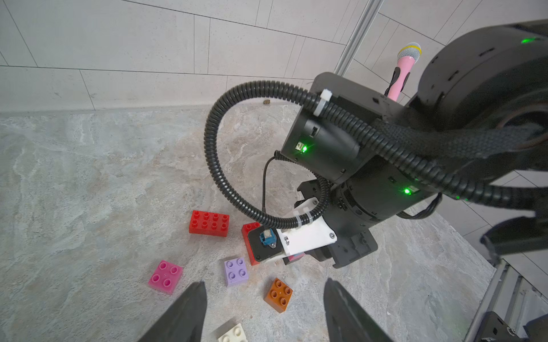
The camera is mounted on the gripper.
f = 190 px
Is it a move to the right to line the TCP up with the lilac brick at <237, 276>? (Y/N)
N

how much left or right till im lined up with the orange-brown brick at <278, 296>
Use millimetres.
About 18 millimetres right.

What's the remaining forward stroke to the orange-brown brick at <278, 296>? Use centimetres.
About 11.5 centimetres along the axis.

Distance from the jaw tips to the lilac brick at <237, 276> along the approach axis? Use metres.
0.127 metres ahead.

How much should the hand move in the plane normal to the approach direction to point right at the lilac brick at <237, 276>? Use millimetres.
Move 42 millimetres left and 156 millimetres down.

